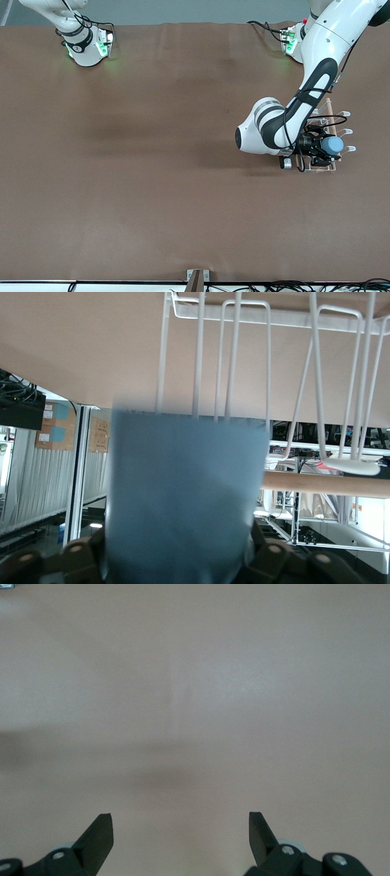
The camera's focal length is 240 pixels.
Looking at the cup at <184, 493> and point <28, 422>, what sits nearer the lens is the cup at <184, 493>.
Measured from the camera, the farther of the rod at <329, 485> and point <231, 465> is the rod at <329, 485>.
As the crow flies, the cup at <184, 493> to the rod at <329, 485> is 4.8 inches.
